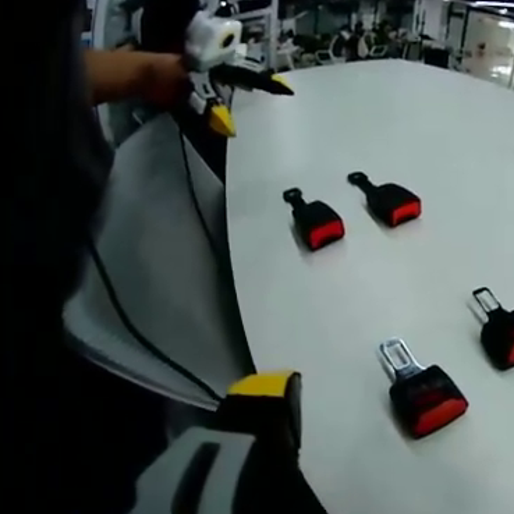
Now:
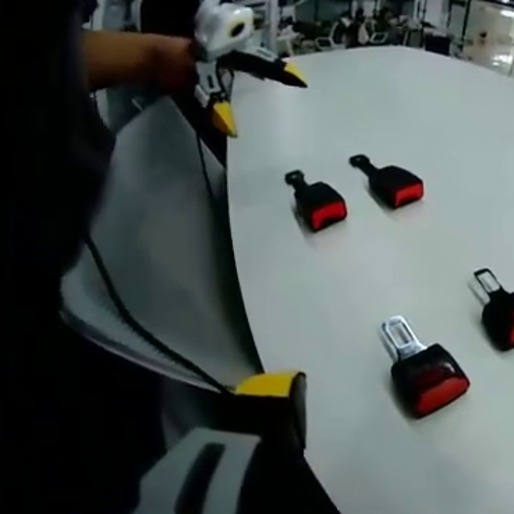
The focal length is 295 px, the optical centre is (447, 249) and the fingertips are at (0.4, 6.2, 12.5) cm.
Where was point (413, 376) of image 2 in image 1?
[412, 397]
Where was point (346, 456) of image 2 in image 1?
[343, 469]
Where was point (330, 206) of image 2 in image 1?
[328, 226]
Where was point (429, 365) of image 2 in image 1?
[427, 386]
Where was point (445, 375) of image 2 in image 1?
[443, 396]
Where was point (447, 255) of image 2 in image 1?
[446, 272]
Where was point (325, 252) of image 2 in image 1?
[323, 272]
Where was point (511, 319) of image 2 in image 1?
[510, 339]
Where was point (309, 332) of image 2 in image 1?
[308, 351]
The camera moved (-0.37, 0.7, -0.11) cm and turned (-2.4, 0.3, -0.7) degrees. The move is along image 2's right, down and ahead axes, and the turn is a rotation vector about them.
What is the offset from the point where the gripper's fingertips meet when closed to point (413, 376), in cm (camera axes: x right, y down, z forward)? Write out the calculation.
Match in image 1: (412, 397)
Lens distortion: too large to triangulate
Depth ~ 20.5 cm
Right of the camera ~ -2.5 cm
Down from the camera ~ 9.5 cm
Offset = (right, down, depth) - fingertips = (-2.5, 9.5, 20.5) - (0.4, 6.2, 12.5) = (-2.9, 3.3, 8.0) cm
Would the fingertips close on that exact spot? no
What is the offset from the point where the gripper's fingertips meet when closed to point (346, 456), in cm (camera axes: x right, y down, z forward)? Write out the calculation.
Match in image 1: (343, 469)
Lens distortion: too large to triangulate
Depth ~ 17.1 cm
Right of the camera ~ -7.6 cm
Down from the camera ~ 15.5 cm
Offset = (right, down, depth) - fingertips = (-7.6, 15.5, 17.1) - (0.4, 6.2, 12.5) = (-8.0, 9.3, 4.6) cm
Would the fingertips close on that exact spot? no
